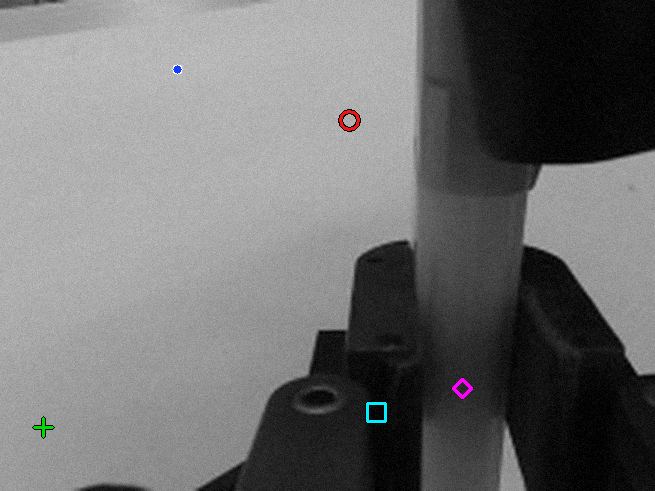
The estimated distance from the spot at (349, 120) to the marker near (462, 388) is 0.270 meters.
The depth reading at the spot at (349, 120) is 0.344 meters.
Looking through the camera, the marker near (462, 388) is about 0.089 meters away.
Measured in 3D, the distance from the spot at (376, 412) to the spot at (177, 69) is 0.329 meters.
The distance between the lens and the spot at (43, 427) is 0.190 meters.
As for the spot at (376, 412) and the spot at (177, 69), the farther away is the spot at (177, 69).
